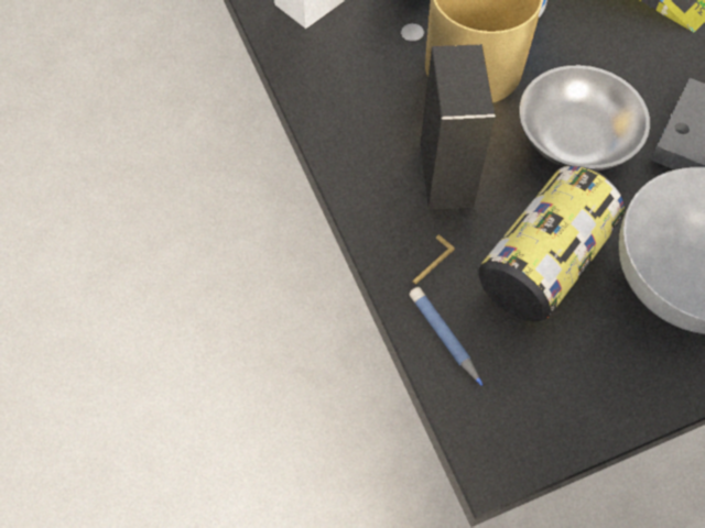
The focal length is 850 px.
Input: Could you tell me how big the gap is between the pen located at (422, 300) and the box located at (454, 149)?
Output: ~80 millimetres
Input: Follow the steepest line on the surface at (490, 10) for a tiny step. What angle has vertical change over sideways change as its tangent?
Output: ~89 deg
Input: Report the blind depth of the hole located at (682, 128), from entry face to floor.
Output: ~10 millimetres
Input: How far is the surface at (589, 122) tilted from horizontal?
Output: ~0 deg
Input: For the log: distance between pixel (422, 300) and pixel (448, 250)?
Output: ~57 millimetres
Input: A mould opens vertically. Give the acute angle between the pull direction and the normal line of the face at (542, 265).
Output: ~17 deg
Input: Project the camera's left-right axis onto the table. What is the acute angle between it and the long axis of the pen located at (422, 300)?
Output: ~59 deg
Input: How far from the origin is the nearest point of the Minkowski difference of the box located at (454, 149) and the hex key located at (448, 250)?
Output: ~27 millimetres
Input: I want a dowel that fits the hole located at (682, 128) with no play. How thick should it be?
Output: ~13 millimetres
